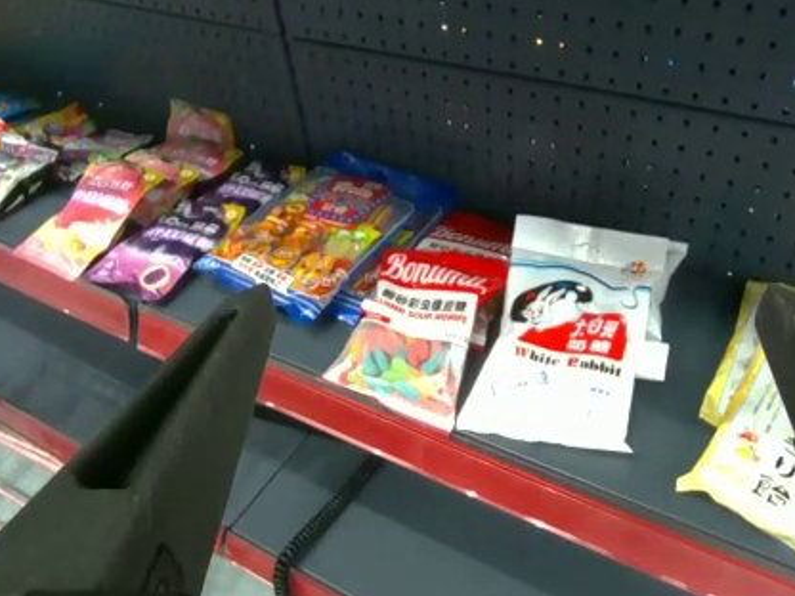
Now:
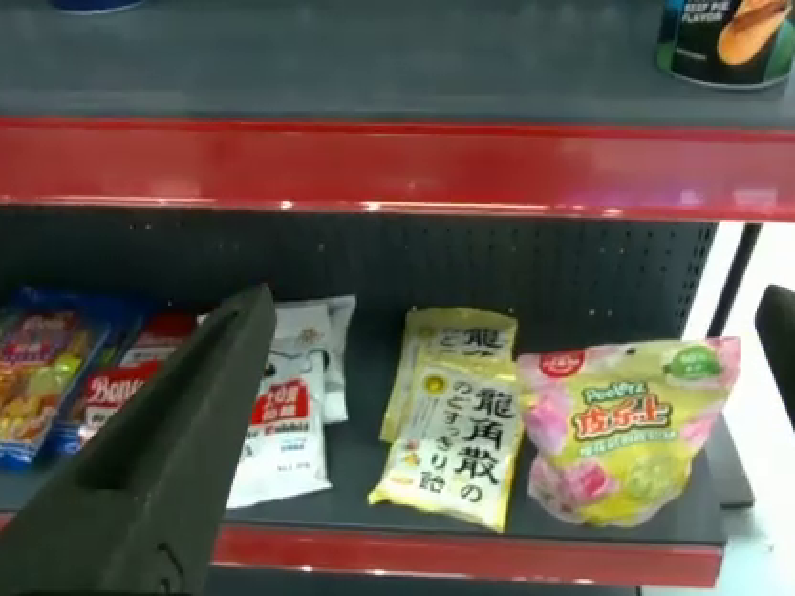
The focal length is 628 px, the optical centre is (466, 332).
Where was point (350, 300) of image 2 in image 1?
[681, 249]
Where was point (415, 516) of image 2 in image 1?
[735, 526]
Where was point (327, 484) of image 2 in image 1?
[627, 448]
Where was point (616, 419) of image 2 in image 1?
out of view
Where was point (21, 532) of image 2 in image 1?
on the gripper
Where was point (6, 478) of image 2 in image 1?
[287, 328]
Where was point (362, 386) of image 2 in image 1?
[682, 349]
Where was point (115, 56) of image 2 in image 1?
out of view
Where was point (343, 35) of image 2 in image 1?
out of view
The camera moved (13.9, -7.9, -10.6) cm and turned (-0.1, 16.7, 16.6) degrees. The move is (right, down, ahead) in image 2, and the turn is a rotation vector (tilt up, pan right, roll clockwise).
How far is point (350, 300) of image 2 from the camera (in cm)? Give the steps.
In image 1: (681, 249)
Lens distortion: small
Corrected for the turn = (681, 249) rotated by (0.1, -16.7, -16.6) degrees = (462, 222)
Disparity in x = 462 − 350 = 112 px
Pixels from centre = 462 − 466 = -4 px
Depth = (focal length × move right − pixels from centre × move ahead) / disparity = (628 × 13.9 − (-4) × (-10.6)) / 112 = (8729.2 − 42.4) / 112 = 8686.8 / 112 = 77.6 cm
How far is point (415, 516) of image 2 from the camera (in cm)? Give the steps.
In image 1: (735, 526)
Lens distortion: small
Corrected for the turn = (735, 526) rotated by (0.1, -16.7, -16.6) degrees = (579, 456)
Disparity in x = 579 − 415 = 164 px
Pixels from centre = 579 − 466 = 113 px
Depth = (focal length × move right − pixels from centre × move ahead) / disparity = (628 × 13.9 − 113 × (-10.6)) / 164 = (8729.2 − (-1197.8)) / 164 = 9927 / 164 = 60.5 cm
